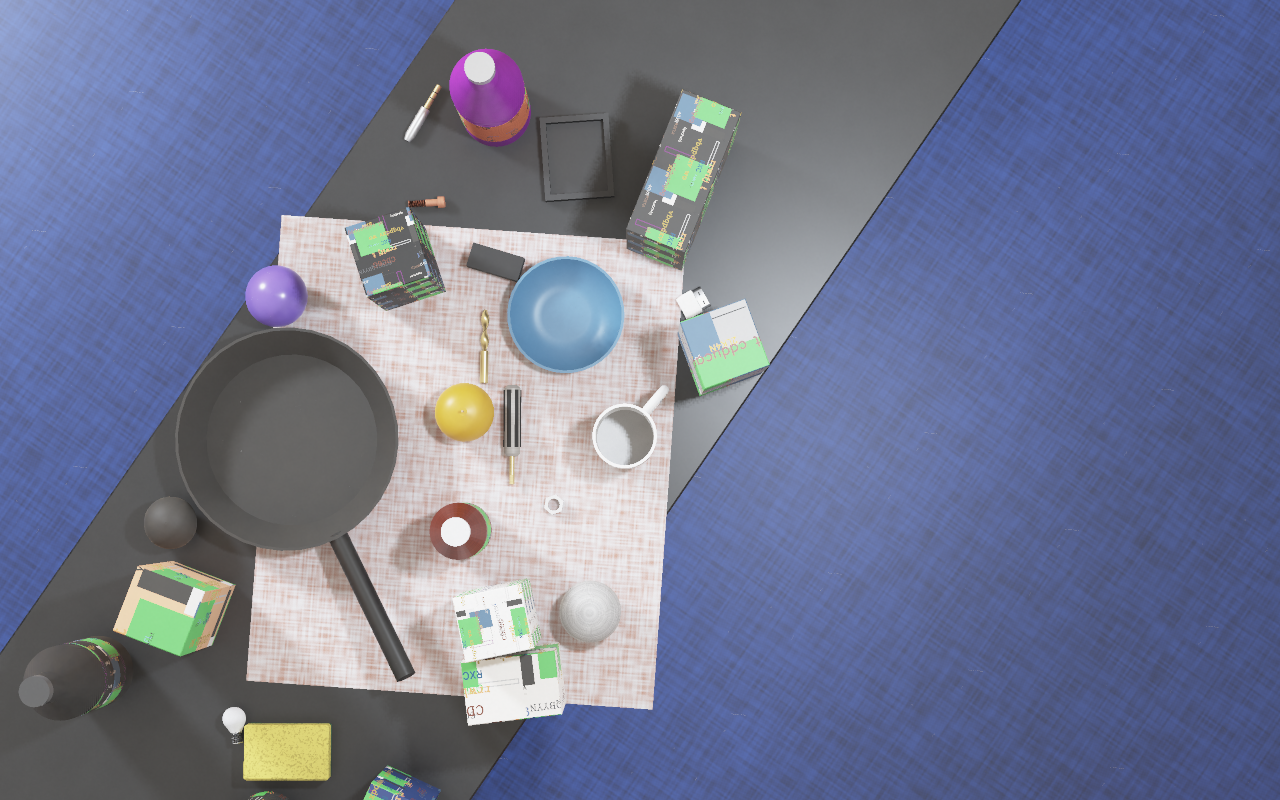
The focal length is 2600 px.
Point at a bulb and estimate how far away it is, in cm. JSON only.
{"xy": [234, 723], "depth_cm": 279.5}
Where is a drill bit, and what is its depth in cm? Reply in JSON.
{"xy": [484, 350], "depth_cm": 282.5}
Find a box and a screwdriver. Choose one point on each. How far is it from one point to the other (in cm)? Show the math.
Box: pixel (682, 179), depth ≈ 263.1 cm
Screwdriver: pixel (512, 425), depth ≈ 281.3 cm
Difference across the image ≈ 31.0 cm
Depth difference = 281.3 − 263.1 = 18.2 cm
Distance = √(difference across the image² + depth difference²) = √(31.0² + 18.2²) = 35.9 cm
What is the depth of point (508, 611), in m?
2.619
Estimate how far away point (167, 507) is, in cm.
277.6
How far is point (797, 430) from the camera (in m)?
3.471
